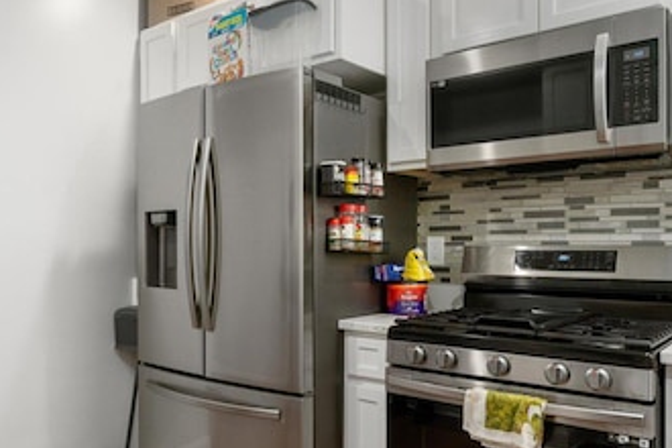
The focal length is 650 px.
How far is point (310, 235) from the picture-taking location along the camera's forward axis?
2.25m

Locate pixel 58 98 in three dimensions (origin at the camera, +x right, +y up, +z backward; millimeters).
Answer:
(-1246, 558, -2826)

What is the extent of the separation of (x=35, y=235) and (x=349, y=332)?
1443 mm

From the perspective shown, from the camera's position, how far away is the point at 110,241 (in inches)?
120

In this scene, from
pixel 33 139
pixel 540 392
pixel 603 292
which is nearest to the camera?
pixel 540 392

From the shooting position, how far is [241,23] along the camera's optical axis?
2.71m

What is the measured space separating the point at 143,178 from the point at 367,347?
122 centimetres

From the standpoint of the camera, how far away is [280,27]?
2.65 m

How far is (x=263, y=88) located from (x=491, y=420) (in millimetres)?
1333

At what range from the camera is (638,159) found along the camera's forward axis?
91.3 inches

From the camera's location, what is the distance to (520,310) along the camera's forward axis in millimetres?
2432

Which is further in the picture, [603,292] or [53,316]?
[53,316]

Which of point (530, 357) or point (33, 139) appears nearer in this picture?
point (530, 357)

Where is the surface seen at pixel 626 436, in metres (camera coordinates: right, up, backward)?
(0.72, -0.54, -1.68)

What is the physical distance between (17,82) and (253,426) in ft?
5.69

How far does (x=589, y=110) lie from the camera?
7.01ft

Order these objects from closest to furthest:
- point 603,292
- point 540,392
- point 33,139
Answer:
point 540,392
point 603,292
point 33,139

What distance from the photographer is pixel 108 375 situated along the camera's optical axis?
2985 millimetres

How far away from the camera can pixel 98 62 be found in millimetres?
3030

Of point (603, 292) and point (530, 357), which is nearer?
point (530, 357)

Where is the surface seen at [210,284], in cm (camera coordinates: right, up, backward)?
(-48, -23, -241)

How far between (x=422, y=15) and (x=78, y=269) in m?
1.84

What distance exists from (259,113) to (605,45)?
43.7 inches
